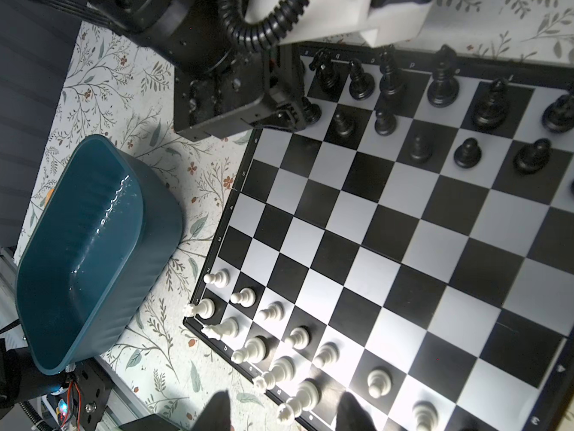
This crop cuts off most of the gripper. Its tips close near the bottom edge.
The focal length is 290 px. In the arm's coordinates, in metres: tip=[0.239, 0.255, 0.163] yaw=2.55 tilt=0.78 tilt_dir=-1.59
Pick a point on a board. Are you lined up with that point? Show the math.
Board: pixel (463, 276)
Where the gripper would land if lowered vertically: (367, 344)
Offset right in the picture ≈ 0.064 m
Offset up in the picture ≈ 0.044 m
Picture right, in the arm's axes = (cos(yaw), sin(yaw)) = (cos(2.55), sin(2.55)) = (-0.830, 0.558)
Picture up, in the arm's axes = (-sin(yaw), cos(yaw)) = (-0.558, -0.830)
Move = offset right × picture right + offset up × picture up = 0.064 × (-0.830, 0.558) + 0.044 × (-0.558, -0.830) = (-0.078, -0.001) m
Target = tip + move = (0.239, 0.255) + (-0.078, -0.001) = (0.161, 0.254) m
Length of the move = √((-0.078)² + (-0.001)²) = 0.078 m
Lined up (within 0.02 m)? 0.078 ≥ 0.02, so no
